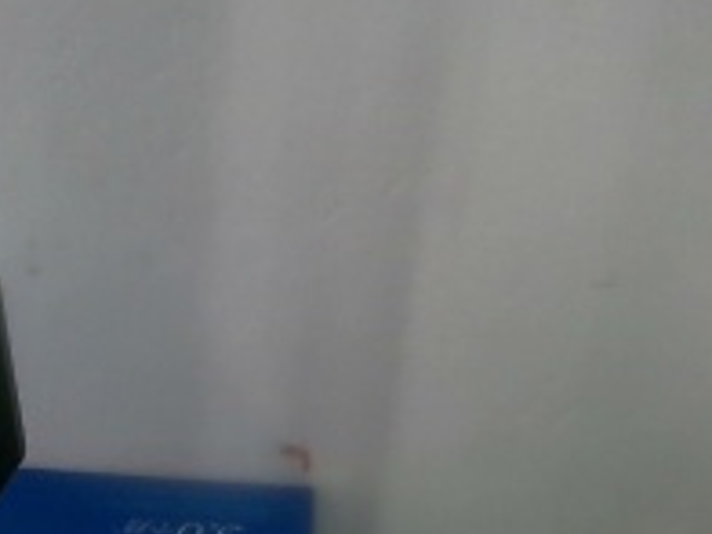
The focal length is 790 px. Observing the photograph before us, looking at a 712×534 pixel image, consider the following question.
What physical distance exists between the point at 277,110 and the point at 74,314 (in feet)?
0.270

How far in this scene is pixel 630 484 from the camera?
0.240 meters

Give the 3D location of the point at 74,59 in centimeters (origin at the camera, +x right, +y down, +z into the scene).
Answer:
(-7.4, -5.4, 20.4)

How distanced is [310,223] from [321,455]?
2.80 inches

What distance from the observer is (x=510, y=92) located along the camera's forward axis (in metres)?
0.208

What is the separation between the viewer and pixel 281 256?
0.219 metres

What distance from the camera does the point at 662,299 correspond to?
22.4 centimetres

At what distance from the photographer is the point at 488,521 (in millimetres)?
243

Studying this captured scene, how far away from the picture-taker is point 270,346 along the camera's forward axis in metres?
0.226

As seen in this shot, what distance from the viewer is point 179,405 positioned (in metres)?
0.230

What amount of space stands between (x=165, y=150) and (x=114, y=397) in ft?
0.246

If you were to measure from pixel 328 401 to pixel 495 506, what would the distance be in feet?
0.203

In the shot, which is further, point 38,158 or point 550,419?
point 550,419

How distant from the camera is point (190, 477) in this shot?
23.7cm

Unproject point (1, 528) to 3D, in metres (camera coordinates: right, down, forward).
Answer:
(-0.095, 0.070, 0.205)

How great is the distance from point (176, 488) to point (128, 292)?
0.060 m

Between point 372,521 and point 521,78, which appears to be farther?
point 372,521

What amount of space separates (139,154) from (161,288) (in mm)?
38

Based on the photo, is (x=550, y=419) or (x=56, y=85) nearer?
(x=56, y=85)

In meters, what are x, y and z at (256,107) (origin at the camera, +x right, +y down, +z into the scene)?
(-0.027, -0.042, 0.208)

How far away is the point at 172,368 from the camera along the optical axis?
22.7 centimetres
